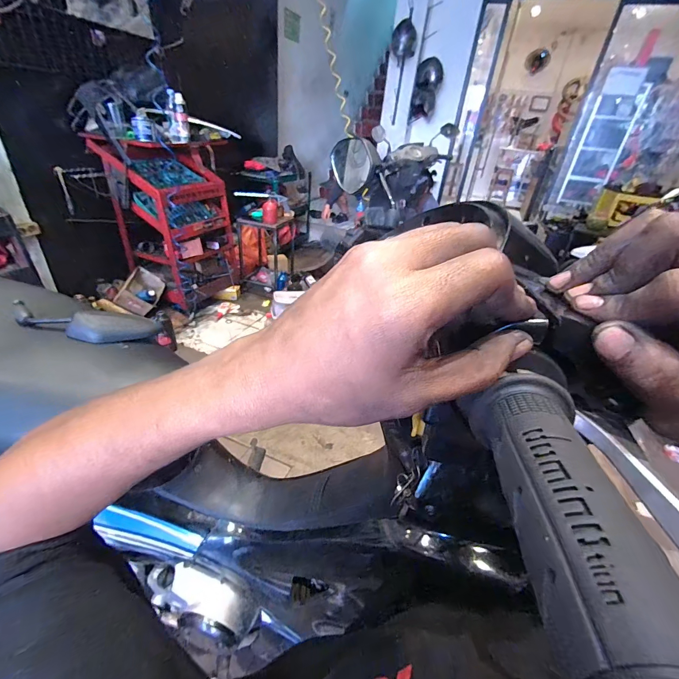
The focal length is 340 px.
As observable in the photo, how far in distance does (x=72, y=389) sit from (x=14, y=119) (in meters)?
1.637

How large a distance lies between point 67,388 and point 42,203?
5.284ft

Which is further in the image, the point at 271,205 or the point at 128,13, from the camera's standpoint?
the point at 271,205

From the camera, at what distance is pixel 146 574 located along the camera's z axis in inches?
27.94

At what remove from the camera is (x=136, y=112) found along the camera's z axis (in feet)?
5.432

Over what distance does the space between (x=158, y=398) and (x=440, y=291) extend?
0.483ft

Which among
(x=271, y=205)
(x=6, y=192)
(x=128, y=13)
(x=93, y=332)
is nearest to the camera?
(x=93, y=332)

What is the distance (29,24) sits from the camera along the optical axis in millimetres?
1418

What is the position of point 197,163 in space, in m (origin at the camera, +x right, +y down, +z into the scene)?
(-0.789, -0.980, 1.915)

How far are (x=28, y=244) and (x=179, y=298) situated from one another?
71.2cm

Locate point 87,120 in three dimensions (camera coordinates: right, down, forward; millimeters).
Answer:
(-1227, -1062, 1671)

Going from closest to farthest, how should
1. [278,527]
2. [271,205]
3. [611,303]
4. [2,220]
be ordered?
[611,303], [278,527], [2,220], [271,205]

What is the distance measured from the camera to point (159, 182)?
1.865 metres

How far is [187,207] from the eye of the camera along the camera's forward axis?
6.586 feet

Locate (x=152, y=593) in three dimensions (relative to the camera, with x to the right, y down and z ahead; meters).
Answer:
(-0.390, 0.531, 0.712)

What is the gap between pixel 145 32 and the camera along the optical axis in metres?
1.737

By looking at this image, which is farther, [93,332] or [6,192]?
[6,192]

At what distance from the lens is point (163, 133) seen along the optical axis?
5.794 ft

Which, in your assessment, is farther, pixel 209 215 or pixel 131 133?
pixel 209 215

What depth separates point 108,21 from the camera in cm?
161.0

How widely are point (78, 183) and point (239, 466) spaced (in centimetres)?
179.3

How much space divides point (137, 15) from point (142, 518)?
2313mm

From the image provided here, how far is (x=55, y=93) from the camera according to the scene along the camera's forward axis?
5.123ft
